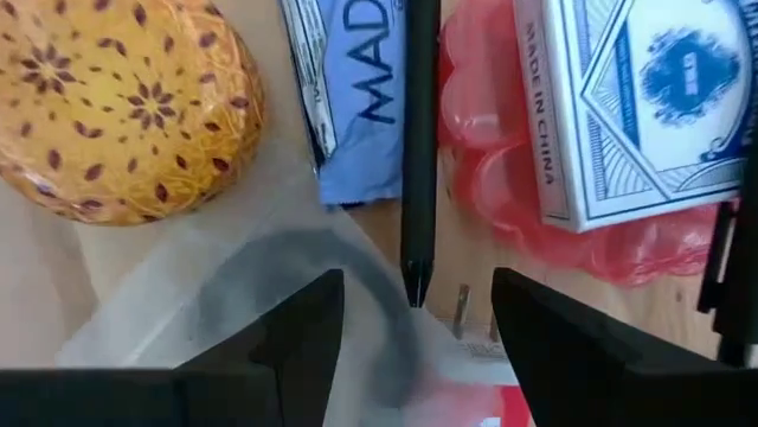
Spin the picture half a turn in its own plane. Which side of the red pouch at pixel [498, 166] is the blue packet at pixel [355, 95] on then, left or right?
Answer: Right.
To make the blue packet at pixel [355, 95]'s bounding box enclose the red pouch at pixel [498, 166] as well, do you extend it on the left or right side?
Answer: Right.
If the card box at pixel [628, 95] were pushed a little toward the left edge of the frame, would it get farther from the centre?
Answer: No.
